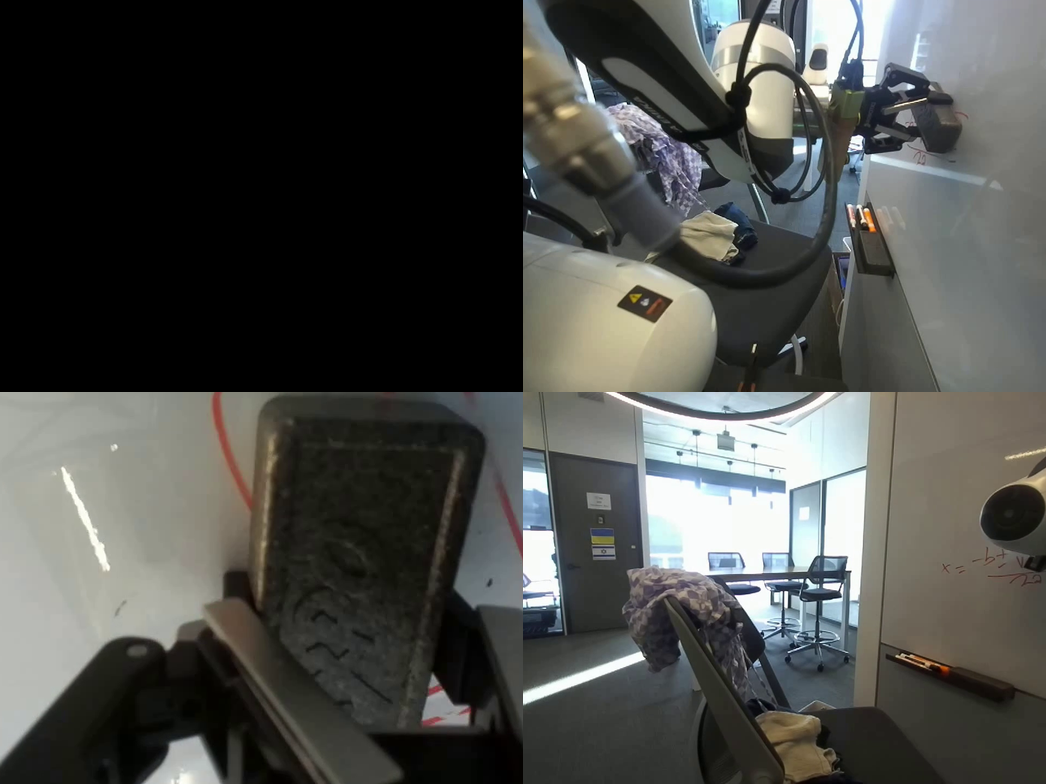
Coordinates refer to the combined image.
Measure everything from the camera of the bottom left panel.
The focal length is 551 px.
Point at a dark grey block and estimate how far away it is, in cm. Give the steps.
Location: (366, 502)
Edge pixels: (250, 535), (454, 576)
Apparent size = √((454 − 250)² + (576 − 535)²) = 208 px
Real size ≈ 5.2 cm
Distance = focal length × real size / apparent size = 551 × 5.2 / 208 = 13.8 cm
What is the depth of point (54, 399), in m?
0.14
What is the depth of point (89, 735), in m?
0.09
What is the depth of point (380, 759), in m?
0.07
